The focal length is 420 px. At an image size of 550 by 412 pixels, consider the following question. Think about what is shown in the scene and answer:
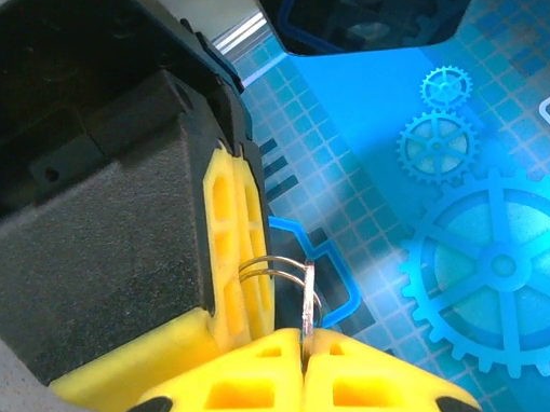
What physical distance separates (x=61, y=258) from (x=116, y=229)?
1.3 centimetres

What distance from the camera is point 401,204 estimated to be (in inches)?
26.12

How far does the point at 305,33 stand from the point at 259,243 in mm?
56

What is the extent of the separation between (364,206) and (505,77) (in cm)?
30.2

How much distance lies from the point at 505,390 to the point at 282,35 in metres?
0.616

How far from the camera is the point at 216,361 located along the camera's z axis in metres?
0.076

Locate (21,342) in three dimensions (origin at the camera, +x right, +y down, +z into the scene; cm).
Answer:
(-4.8, 2.6, 8.3)

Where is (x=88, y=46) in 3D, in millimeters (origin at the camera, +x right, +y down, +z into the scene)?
(-31, -27, 71)

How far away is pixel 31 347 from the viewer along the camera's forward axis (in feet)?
0.269

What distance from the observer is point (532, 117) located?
0.615 m

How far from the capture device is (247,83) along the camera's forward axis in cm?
83.8

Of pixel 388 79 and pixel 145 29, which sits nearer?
pixel 145 29

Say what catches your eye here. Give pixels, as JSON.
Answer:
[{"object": "key", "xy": [309, 302]}, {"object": "keyring", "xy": [272, 268]}]

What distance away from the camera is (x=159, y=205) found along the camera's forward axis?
0.078 meters

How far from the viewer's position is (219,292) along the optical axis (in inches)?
3.27

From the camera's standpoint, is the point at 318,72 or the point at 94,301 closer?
the point at 94,301

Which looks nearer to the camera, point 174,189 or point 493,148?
point 174,189

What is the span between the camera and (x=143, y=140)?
8.0 cm
